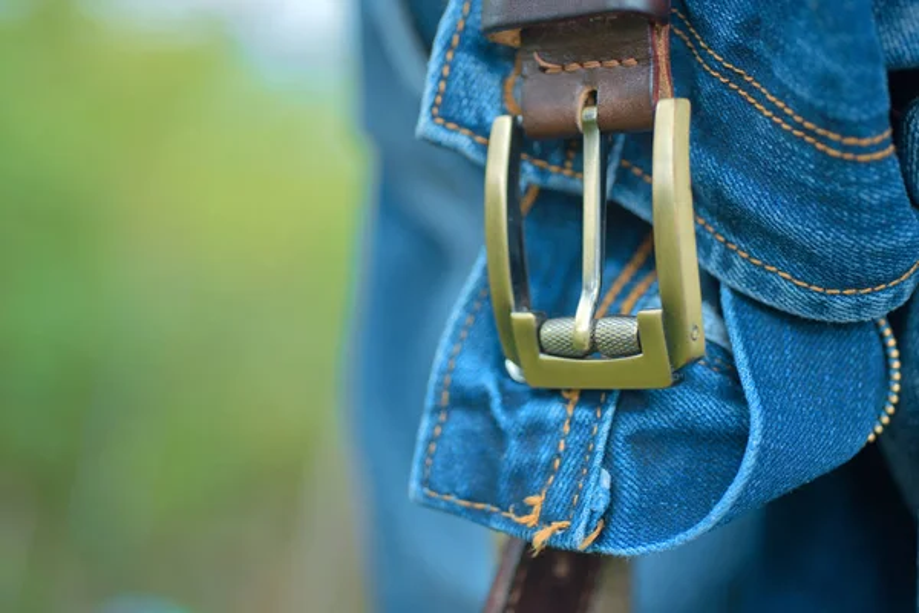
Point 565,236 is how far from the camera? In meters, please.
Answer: 0.313 meters
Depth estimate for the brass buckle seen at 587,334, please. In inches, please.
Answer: 10.9 inches
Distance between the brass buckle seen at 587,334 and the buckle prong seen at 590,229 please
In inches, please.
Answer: 0.9 inches
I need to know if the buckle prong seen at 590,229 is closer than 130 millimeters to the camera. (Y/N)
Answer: N
